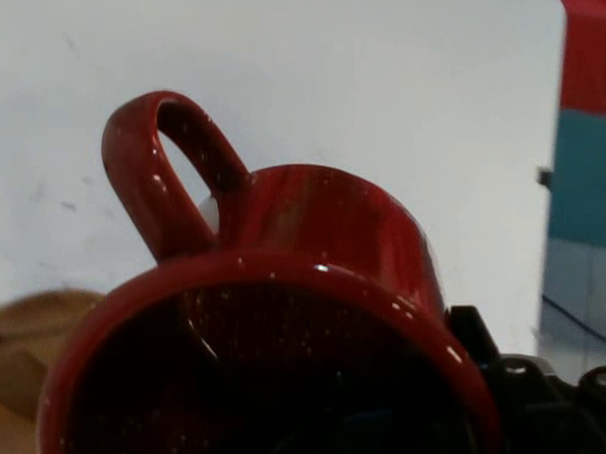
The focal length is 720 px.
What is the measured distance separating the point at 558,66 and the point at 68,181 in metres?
0.398

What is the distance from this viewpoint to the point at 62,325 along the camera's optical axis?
482mm

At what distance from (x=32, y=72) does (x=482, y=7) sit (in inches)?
14.95

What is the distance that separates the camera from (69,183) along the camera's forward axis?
1.796 ft

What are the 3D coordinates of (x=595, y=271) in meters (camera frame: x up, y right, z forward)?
(-0.085, 0.556, 1.373)

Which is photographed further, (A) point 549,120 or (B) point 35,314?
(A) point 549,120

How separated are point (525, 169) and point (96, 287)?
0.323 meters

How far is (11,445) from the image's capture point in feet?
1.438

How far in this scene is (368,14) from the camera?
619 mm

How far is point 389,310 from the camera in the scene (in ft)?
0.412

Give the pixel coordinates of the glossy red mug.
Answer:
(293,331)

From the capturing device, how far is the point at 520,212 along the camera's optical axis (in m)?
0.523

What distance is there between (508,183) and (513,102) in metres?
0.076

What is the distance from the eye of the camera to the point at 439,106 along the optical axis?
1.871 feet

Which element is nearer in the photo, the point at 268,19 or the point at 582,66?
the point at 268,19

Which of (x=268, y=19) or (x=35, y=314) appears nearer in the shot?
(x=35, y=314)

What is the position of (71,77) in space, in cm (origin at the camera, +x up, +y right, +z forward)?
(12.3, -18.9, 59.6)

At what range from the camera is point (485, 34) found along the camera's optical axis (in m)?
0.605
